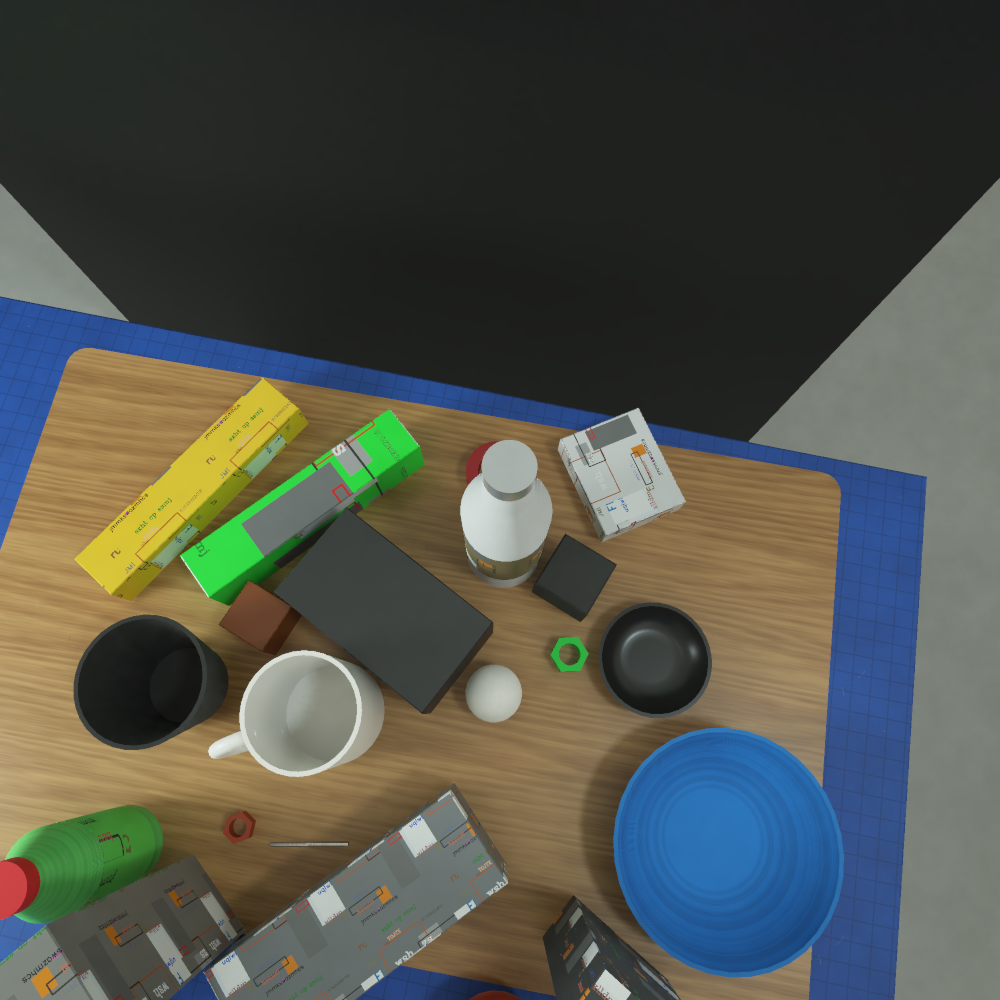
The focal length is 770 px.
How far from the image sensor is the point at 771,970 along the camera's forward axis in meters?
0.52

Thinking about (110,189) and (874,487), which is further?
(110,189)

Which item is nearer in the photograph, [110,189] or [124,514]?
[124,514]

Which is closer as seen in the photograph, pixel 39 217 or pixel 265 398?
pixel 265 398

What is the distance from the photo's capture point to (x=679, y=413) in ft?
4.12

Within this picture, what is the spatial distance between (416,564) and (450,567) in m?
0.08

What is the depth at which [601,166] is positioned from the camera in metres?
0.74

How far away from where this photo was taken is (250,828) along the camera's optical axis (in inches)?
22.48

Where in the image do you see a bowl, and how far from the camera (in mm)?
(728, 852), 576 mm

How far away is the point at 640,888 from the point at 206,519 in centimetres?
43.5

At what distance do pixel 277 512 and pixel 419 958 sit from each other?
0.34 m

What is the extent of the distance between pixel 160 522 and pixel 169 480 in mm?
34

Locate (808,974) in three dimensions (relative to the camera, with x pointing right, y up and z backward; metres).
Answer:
(0.222, -0.342, -0.559)

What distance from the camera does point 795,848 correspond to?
566 millimetres

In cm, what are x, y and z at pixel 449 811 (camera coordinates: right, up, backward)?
(-3.4, -20.9, -52.0)

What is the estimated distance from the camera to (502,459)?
1.364 feet

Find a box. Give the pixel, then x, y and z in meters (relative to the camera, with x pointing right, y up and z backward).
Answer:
(368,911), at (-0.086, -0.268, -0.504)

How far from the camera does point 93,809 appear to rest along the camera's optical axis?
583mm

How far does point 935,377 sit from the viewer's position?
1453 millimetres
